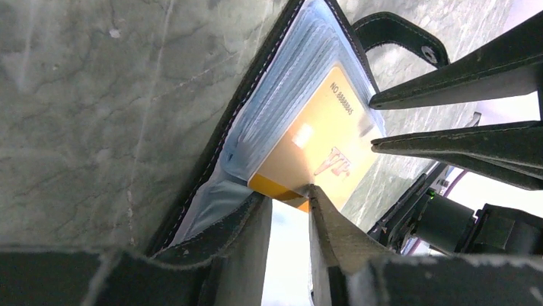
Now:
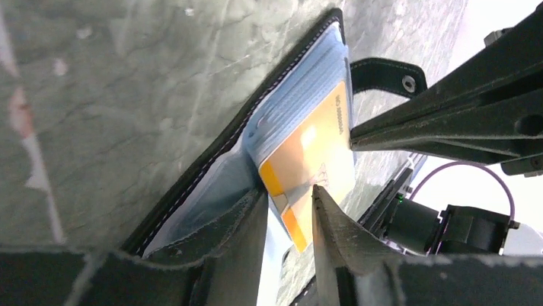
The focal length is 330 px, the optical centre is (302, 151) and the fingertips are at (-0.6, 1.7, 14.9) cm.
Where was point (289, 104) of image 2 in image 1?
[268, 113]
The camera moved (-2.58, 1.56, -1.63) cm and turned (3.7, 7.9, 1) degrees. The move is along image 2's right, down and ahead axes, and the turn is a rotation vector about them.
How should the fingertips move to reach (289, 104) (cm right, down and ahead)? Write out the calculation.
Same point in image 1: (268, 113)
Lens distortion: small
With the camera's turn undone = (268, 113) rotated by (-3.7, -7.9, -1) degrees = (221, 135)
Parallax in x = 221 - 289 = -68 px
Pixels from centre = 221 - 302 = -81 px
Depth = (focal length · move right - pixels from centre · move ahead) / parallax = (330 · (-2.58) - (-81) · (-1.63)) / (-68) = (-851.4 - 132.03) / (-68) = -983.43 / (-68) = 14.5 cm
Right of the camera = (x - centre x) · depth / focal length = (289 - 302) · 14.5 / 330 = -0.6 cm
Down from the camera = (y - centre y) · depth / focal length = (104 - 151) · 14.5 / 330 = -2.1 cm
Offset = (right, down, depth) - fingertips = (-0.6, -2.1, 14.5) - (-0.6, 1.7, 14.9) = (0.0, -3.8, -0.4) cm
Would closing now pinch that exact spot? no
